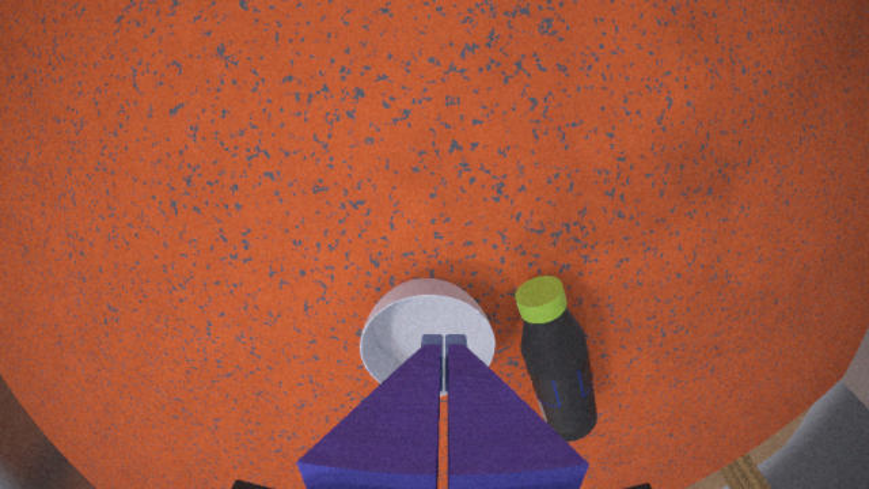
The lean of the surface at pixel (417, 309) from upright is 90°.
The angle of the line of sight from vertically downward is 23°.
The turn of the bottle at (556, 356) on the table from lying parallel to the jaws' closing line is 68°.
